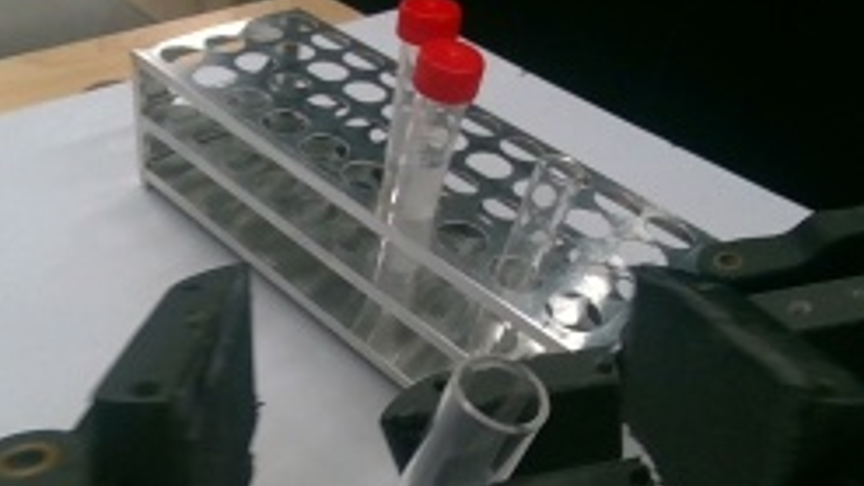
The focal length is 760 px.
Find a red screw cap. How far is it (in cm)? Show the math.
Pixel: (449, 64)
Edges: (442, 103), (458, 38)
Size in pixels = √((458 − 442)² + (103 − 38)²) = 67 px
True size ≈ 2.1 cm
Distance from the camera = focal length × true size / size in pixels = 760 × 2.1 / 67 = 23.8 cm
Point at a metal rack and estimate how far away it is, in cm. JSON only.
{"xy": [264, 92], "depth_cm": 32.4}
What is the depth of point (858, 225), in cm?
13.4
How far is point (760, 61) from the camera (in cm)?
93.6
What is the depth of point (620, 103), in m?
1.119
